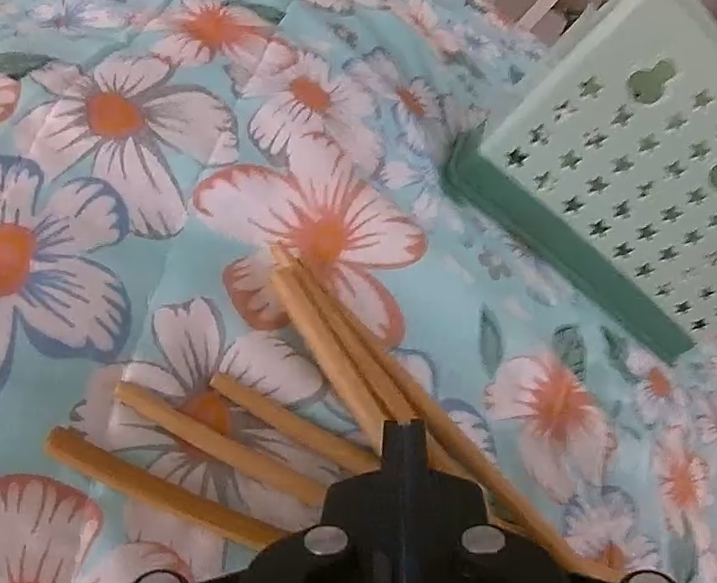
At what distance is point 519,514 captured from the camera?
14.3 cm

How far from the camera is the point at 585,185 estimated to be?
0.745 ft

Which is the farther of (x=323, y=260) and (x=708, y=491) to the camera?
(x=708, y=491)

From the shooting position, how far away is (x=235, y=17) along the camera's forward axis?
19.8 cm

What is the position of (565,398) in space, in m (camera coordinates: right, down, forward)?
(0.077, 0.040, 0.187)

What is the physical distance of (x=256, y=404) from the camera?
0.416ft

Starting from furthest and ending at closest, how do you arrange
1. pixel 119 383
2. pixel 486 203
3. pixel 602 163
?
pixel 486 203
pixel 602 163
pixel 119 383

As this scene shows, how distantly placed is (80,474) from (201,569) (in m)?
0.033

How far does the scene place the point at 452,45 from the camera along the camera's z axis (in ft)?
1.036

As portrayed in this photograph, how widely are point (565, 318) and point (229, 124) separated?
16.4 centimetres

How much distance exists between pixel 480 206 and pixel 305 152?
0.364 feet

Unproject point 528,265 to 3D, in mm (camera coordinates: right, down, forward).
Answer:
(77, -12, 234)

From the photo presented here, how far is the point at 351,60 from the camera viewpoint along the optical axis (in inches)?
8.73

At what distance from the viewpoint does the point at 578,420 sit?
0.617ft

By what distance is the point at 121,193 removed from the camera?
135 millimetres

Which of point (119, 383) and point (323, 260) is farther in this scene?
point (323, 260)

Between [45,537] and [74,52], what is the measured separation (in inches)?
5.73

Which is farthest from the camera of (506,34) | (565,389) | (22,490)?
(506,34)

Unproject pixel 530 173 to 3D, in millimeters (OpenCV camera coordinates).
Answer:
(79, -55, 233)

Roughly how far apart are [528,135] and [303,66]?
10.2 cm

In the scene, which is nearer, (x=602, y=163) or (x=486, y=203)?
(x=602, y=163)

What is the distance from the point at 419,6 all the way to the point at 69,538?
0.343 meters

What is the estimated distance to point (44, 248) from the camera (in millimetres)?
116
